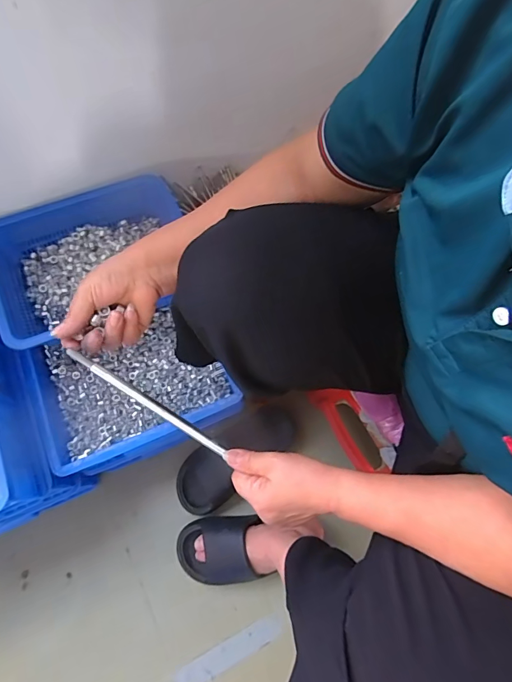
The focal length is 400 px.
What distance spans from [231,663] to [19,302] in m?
0.707

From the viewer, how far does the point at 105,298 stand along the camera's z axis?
427mm

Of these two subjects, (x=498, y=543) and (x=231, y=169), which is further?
(x=231, y=169)

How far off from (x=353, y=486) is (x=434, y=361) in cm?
15.8

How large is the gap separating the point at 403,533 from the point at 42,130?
0.671m

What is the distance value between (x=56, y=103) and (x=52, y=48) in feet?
0.240

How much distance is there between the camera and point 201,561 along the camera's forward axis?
26.72 inches

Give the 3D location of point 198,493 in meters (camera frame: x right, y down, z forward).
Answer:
(-0.103, 0.274, 0.724)

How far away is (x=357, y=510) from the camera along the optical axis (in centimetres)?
38.1

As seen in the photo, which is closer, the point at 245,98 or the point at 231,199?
the point at 231,199

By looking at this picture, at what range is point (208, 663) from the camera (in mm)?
684

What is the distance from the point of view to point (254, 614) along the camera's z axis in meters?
0.713

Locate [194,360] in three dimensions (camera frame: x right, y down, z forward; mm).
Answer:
(-82, 26, 537)

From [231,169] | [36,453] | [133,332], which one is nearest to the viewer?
[133,332]

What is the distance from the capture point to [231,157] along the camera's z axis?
2.544ft

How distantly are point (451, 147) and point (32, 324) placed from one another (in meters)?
0.649

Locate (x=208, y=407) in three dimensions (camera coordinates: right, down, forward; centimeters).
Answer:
(-7.3, 10.3, 62.0)

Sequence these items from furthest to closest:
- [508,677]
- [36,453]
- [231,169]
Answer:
[231,169]
[36,453]
[508,677]

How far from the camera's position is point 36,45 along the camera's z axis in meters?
0.469

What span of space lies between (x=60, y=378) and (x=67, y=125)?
389 millimetres

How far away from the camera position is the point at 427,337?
0.962 feet

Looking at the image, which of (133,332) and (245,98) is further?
(245,98)

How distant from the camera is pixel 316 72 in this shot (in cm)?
68.8
